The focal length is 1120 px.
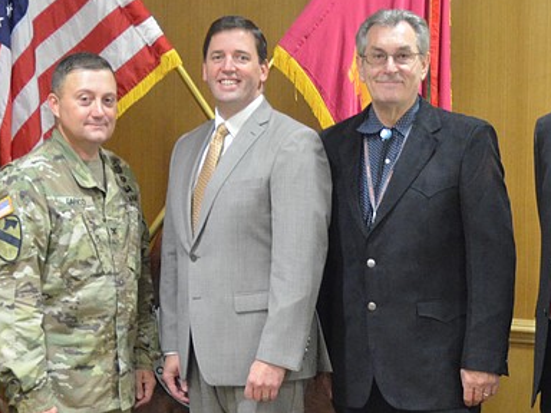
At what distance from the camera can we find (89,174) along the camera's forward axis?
9.93ft

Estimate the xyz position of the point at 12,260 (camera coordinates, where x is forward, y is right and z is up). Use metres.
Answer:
(2.84, -0.68, -0.14)

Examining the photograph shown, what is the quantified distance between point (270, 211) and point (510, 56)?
1304mm

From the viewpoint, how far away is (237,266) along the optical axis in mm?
2969

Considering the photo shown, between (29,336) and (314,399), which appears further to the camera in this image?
(314,399)

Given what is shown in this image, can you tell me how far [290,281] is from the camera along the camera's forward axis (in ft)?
9.46

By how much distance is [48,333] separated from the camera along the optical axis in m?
2.93

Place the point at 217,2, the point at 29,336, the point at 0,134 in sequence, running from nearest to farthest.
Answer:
the point at 29,336 < the point at 0,134 < the point at 217,2

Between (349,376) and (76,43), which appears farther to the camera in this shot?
(76,43)

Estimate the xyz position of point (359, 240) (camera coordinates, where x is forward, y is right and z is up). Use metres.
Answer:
(2.94, 0.22, -0.09)

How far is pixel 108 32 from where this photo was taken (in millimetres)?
3495

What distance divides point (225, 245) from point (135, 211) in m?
0.33

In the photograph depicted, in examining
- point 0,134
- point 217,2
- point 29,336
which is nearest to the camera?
point 29,336

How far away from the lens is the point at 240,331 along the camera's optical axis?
295 centimetres

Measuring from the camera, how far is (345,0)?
11.7 ft

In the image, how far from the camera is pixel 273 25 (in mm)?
4234

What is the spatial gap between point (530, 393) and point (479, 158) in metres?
1.32

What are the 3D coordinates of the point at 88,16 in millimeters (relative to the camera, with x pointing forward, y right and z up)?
(3491, -586, 595)

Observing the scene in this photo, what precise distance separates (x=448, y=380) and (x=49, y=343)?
1.04m

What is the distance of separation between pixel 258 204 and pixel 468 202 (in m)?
0.54

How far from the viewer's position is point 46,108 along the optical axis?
3467 mm

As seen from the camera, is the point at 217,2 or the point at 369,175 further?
the point at 217,2

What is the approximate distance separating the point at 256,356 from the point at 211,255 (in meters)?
0.29
